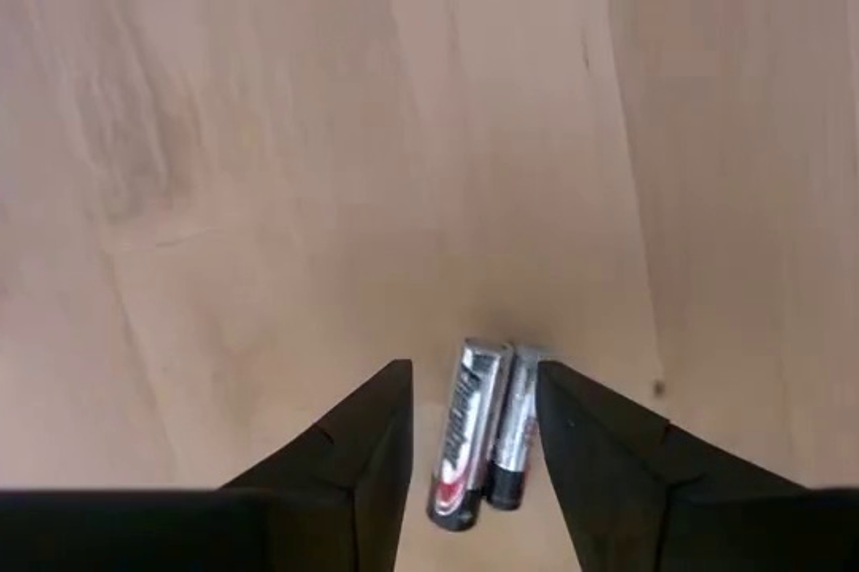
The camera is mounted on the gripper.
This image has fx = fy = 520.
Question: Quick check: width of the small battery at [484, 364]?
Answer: Just about 12 millimeters.

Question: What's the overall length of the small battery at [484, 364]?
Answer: around 48 millimeters

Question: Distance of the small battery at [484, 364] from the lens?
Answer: The small battery at [484, 364] sits about 121 millimeters away.

